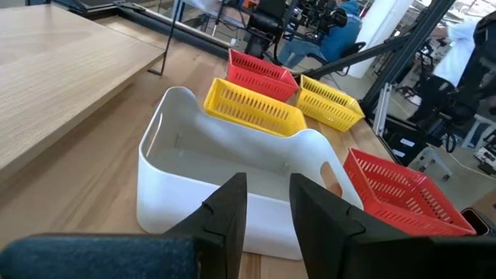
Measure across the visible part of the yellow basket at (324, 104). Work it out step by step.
Real span ≈ 14.2 cm
Opposite edges: (300, 92), (358, 119)
Apparent span = √((358 - 300)² + (119 - 92)²) = 64 px
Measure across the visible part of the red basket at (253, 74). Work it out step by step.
Real span ≈ 14.6 cm
Opposite edges: (229, 64), (296, 90)
Apparent span = √((296 - 229)² + (90 - 64)²) = 72 px
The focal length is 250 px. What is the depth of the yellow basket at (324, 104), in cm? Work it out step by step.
Distance from the camera = focal length · real span / apparent span = 250 · 14.2 / 64 = 55.5 cm
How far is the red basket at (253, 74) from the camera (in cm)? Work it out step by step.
Distance from the camera = focal length · real span / apparent span = 250 · 14.6 / 72 = 50.7 cm
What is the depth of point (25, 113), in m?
0.215
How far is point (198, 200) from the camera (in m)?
0.192
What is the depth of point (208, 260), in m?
0.040
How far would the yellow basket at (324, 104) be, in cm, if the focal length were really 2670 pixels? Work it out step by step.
Distance from the camera = focal length · real span / apparent span = 2670 · 14.2 / 64 = 592.4 cm
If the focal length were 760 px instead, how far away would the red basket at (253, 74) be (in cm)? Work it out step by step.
Distance from the camera = focal length · real span / apparent span = 760 · 14.6 / 72 = 154.1 cm
